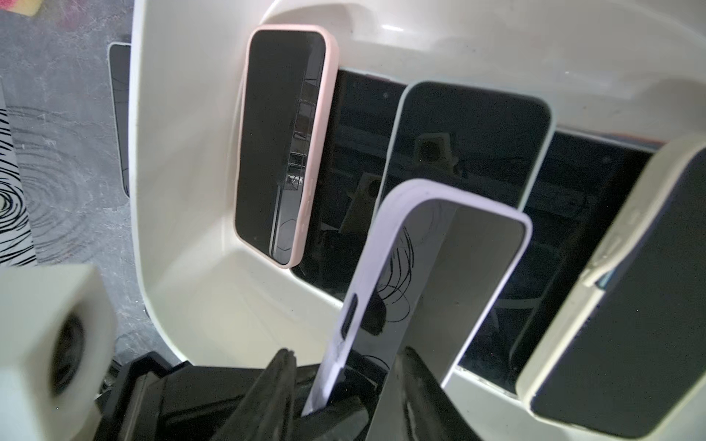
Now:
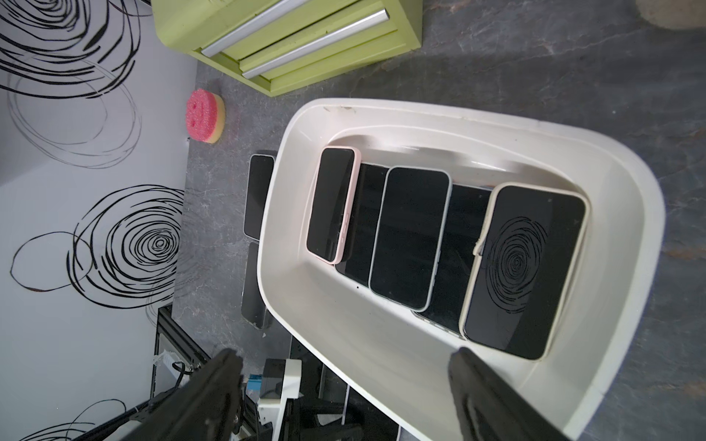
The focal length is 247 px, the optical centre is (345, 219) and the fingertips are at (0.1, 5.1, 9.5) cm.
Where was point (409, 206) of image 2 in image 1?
[448, 169]
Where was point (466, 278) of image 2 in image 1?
[539, 309]
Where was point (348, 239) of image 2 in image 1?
[313, 222]
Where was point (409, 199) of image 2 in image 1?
[447, 152]
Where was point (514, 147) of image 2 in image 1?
out of view
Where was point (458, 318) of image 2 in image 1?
[515, 373]
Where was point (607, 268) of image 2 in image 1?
out of view
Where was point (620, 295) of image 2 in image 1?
out of view
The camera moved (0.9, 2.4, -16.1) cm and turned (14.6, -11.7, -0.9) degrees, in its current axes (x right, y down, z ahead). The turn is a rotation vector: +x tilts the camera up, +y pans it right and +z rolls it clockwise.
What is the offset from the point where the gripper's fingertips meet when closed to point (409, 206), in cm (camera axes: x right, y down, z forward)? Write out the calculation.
In image 1: (448, 169)
Lens distortion: small
Without the rotation = (448, 169) rotated by (-14.6, 11.7, 0.9) degrees = (511, 233)
Disparity in x = 511 - 409 = 102 px
Pixels from centre = 511 - 345 = 166 px
Depth = (focal length * move right - pixels from centre * move ahead) / disparity = (247 * 0.9 - 166 * (-16.1)) / 102 = (222.3 - (-2672.6)) / 102 = 2894.9 / 102 = 28.4 cm
Right of the camera = (x - centre x) * depth / focal length = (409 - 345) * 28.4 / 247 = 7.4 cm
Down from the camera = (y - centre y) * depth / focal length = (206 - 219) * 28.4 / 247 = -1.5 cm
Offset = (right, down, depth) - fingertips = (7.4, -1.5, 28.4) - (0.1, 5.1, 9.5) = (7.3, -6.6, 18.9) cm
Between the fingers? no
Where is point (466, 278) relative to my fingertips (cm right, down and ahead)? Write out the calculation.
In image 1: (539, 309)
Lens distortion: small
Without the rotation = (539, 309) rotated by (-14.6, 11.7, 0.9) degrees = (682, 430)
Disparity in x = 682 - 466 = 216 px
Pixels from centre = 682 - 345 = 337 px
Depth = (focal length * move right - pixels from centre * move ahead) / disparity = (247 * 0.9 - 337 * (-16.1)) / 216 = (222.3 - (-5425.7)) / 216 = 5648 / 216 = 26.1 cm
Right of the camera ~ 12.8 cm
Down from the camera ~ 5.9 cm
Offset = (right, down, depth) - fingertips = (12.8, 5.9, 26.1) - (0.1, 5.1, 9.5) = (12.7, 0.8, 16.6) cm
Between the fingers? no
